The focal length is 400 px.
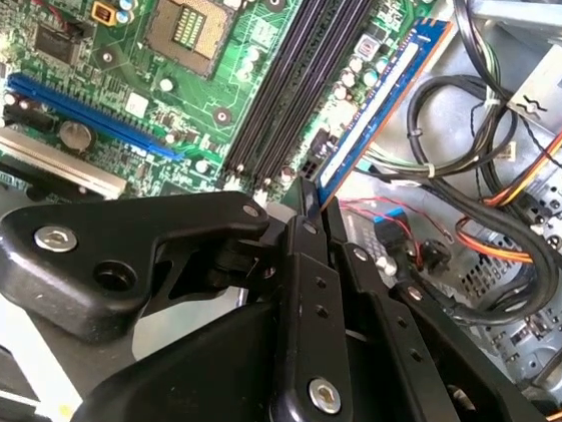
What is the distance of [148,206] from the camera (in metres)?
0.091

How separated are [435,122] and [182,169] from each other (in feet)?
0.581

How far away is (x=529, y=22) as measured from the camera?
0.525 feet

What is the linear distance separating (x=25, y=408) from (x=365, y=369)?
16.4 centimetres

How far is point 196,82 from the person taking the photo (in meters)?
0.250

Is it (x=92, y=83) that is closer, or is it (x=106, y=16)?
(x=106, y=16)

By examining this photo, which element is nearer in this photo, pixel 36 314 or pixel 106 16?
pixel 36 314

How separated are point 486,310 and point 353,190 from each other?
0.394 ft

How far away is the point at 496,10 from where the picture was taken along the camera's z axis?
184 millimetres

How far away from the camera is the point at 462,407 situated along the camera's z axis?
0.086 meters

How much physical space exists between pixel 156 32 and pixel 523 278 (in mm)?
277

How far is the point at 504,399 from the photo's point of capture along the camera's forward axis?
3.21 inches

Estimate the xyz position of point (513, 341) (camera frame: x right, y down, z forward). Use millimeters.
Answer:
(154, 86, 254)

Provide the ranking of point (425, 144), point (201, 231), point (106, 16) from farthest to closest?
point (425, 144), point (106, 16), point (201, 231)

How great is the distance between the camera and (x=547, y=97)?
20.4cm

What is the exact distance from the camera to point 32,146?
264 mm

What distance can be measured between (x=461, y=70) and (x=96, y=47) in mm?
227

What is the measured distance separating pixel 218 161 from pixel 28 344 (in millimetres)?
217

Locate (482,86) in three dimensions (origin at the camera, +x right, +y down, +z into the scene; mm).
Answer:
(129, -79, 249)

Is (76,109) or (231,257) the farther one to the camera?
(76,109)

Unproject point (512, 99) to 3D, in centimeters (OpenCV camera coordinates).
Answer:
(12.2, -5.9, 20.6)

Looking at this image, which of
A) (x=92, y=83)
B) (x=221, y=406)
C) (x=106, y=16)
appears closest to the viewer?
(x=221, y=406)

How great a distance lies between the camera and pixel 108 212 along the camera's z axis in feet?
0.273
